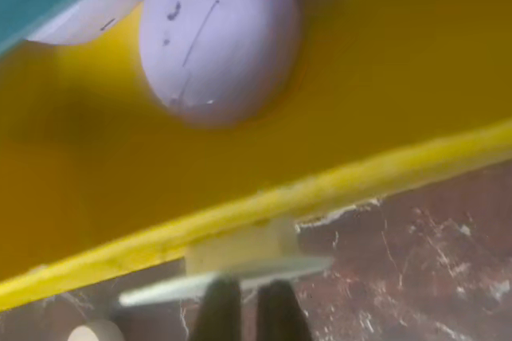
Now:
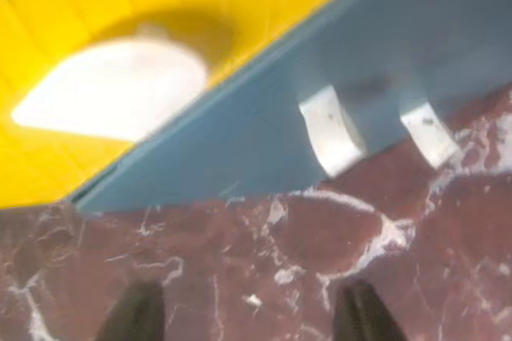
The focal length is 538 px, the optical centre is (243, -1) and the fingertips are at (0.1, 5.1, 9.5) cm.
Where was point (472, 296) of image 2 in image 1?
[433, 251]
